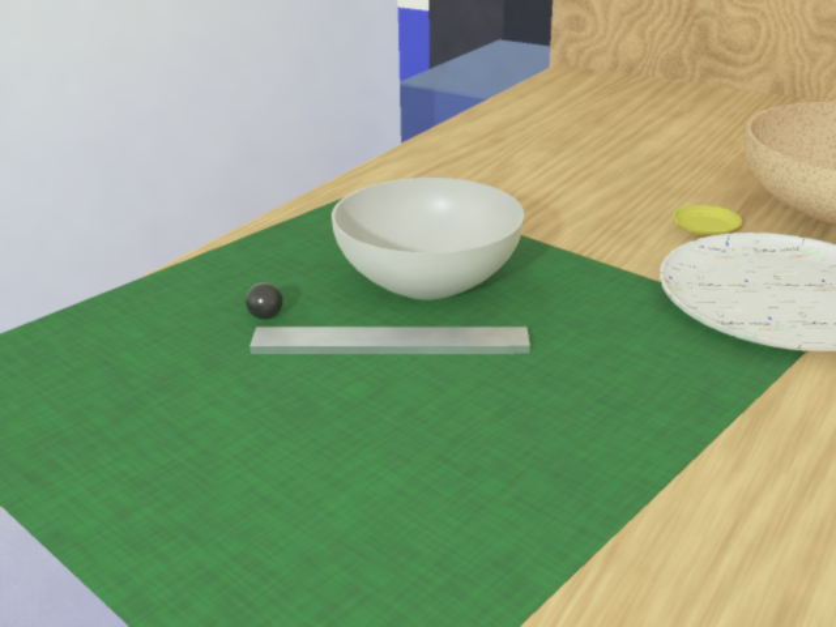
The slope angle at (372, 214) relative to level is 64 degrees.
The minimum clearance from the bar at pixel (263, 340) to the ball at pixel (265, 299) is 1.3 cm.
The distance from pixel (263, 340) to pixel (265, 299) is 3.5 cm.
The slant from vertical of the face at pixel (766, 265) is 90 degrees.
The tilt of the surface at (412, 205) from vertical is 25 degrees.
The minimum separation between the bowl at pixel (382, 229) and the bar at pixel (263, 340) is 2.8 cm.
